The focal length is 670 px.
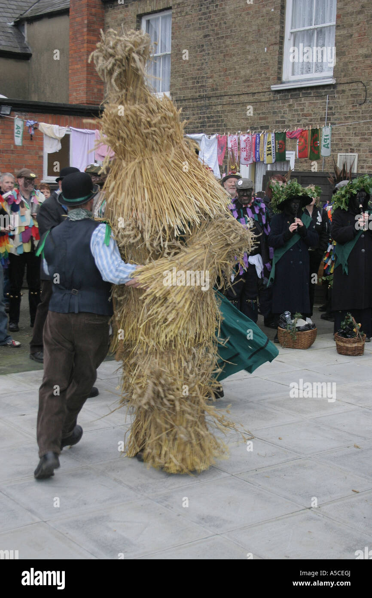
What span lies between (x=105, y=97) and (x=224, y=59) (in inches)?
388

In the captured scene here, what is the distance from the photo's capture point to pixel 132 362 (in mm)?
4270

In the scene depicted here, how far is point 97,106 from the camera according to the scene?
14680mm

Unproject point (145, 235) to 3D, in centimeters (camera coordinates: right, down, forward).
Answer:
(-24, -38, 401)

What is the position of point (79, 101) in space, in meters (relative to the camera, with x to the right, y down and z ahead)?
(-2.54, -4.70, 16.02)

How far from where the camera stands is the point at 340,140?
11508 millimetres

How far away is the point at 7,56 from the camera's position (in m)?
17.9

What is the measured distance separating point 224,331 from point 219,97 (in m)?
9.19

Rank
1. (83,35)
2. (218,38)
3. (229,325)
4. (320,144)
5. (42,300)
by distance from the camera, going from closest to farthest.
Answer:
(229,325)
(42,300)
(320,144)
(218,38)
(83,35)

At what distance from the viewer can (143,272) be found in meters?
4.02

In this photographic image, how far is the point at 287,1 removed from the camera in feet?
40.3

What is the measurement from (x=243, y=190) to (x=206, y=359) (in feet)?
12.0

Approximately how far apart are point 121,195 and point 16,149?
9.21 meters

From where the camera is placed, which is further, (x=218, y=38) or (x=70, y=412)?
(x=218, y=38)

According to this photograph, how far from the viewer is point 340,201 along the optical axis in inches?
328

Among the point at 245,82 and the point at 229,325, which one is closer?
the point at 229,325

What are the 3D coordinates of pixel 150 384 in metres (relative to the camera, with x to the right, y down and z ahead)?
(-0.21, 0.51, 4.03)

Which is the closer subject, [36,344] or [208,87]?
[36,344]

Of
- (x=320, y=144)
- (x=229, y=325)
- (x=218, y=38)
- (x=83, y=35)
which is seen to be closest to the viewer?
(x=229, y=325)

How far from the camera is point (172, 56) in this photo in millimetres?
14484

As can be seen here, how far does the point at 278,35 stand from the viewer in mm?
12312

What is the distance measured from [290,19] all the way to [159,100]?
931cm

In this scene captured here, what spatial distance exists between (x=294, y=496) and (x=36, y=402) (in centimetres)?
261
